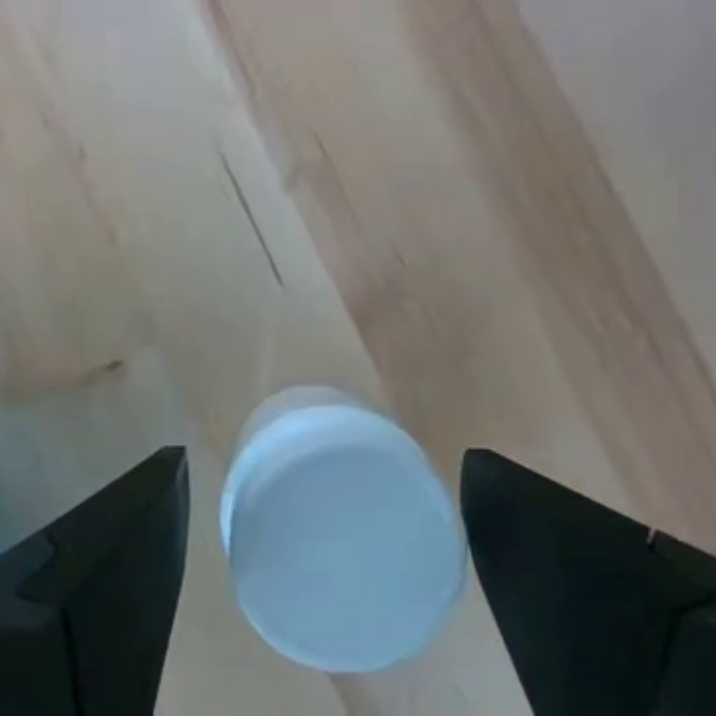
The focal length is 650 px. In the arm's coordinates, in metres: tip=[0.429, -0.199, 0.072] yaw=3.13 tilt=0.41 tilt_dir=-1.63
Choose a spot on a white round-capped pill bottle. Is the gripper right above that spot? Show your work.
White round-capped pill bottle: at (339, 528)
Where the gripper would land: (329, 476)
Offset right in the picture ≈ 0.000 m
Offset up in the picture ≈ -0.006 m
Picture right, in the arm's axes = (cos(yaw), sin(yaw)) = (cos(3.13), sin(3.13)) = (-1.000, 0.012)
Picture up, in the arm's axes = (-sin(yaw), cos(yaw)) = (-0.012, -1.000)
Move = offset right × picture right + offset up × picture up = 0.000 × (-1.000, 0.012) + (-0.006) × (-0.012, -1.000) = (0.000, 0.006) m
Goal = tip + move = (0.429, -0.199) + (0.000, 0.006) = (0.429, -0.193) m
Length of the move = √(0.000² + 0.006²) = 0.006 m
Lined up (within 0.02 m)? 0.006 < 0.02, so yes
